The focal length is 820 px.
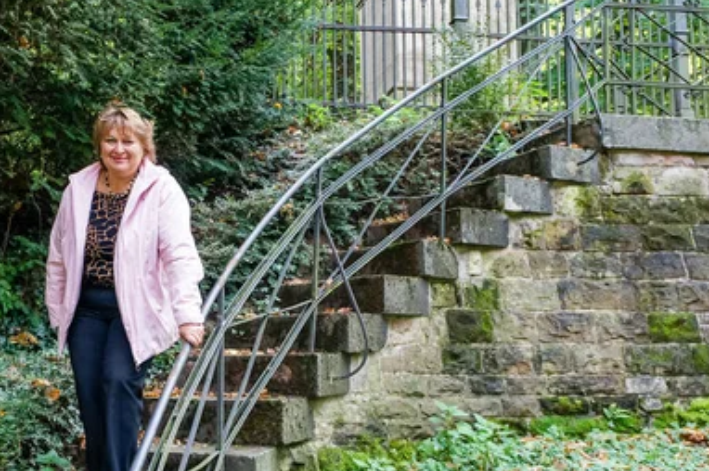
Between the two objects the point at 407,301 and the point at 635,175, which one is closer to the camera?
the point at 407,301

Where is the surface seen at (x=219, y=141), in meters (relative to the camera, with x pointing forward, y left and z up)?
(6.95, 1.15, 0.80)

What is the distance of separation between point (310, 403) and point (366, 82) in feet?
17.1

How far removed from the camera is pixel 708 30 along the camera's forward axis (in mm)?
7385

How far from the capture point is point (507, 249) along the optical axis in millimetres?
5338

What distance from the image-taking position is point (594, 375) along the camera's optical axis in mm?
5411

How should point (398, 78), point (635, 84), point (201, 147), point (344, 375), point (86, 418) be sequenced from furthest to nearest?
point (398, 78), point (201, 147), point (635, 84), point (344, 375), point (86, 418)

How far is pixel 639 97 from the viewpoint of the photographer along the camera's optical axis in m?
7.02

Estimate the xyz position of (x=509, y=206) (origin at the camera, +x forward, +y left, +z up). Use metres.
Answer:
(5.31, -0.98, 0.18)

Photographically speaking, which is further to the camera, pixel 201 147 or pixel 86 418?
pixel 201 147

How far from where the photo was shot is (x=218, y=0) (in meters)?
7.11

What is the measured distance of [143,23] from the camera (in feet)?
17.7

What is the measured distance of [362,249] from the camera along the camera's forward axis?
215 inches

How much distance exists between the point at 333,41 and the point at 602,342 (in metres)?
4.44

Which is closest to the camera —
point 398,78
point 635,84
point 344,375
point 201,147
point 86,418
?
point 86,418

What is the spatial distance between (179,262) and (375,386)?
6.43ft

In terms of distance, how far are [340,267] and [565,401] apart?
1.92 metres

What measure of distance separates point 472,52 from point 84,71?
354cm

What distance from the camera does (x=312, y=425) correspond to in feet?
14.2

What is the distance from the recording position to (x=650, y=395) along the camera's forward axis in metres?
5.50

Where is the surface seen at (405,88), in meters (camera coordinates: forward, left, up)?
(8.44, -0.51, 1.50)

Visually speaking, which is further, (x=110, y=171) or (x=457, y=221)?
(x=457, y=221)

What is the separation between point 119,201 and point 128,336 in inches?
22.2
